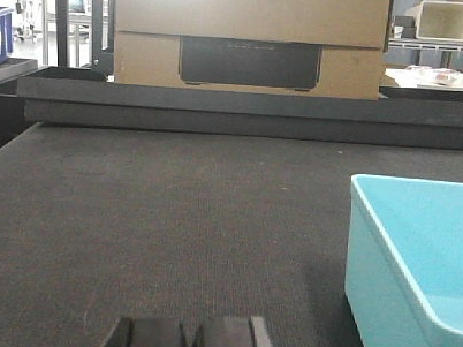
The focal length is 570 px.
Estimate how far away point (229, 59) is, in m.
1.00
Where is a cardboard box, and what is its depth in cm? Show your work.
Pixel: (253, 25)
Edges: (118, 18), (387, 34)
Apparent span = √((387 - 118)² + (34 - 18)²) = 269 px
True span ≈ 46.6 cm
Distance from the camera = focal length · true span / apparent span = 570 · 46.6 / 269 = 98.7 cm
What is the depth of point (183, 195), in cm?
69.7
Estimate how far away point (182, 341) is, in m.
0.10
